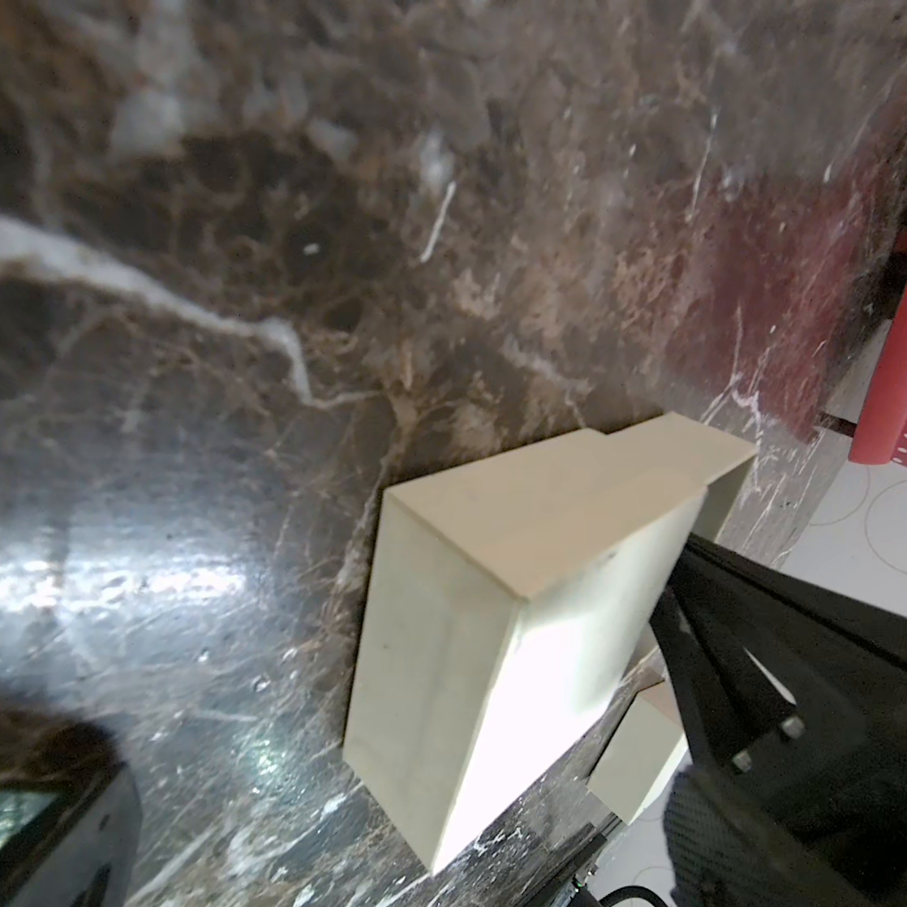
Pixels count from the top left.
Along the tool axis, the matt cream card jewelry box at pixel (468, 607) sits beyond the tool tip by 0.018 meters.
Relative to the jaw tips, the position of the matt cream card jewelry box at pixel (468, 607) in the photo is higher.
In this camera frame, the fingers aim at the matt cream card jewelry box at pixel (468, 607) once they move up.
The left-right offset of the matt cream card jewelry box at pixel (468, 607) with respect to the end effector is 0.013 meters right.
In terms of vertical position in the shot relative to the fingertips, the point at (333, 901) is further down.
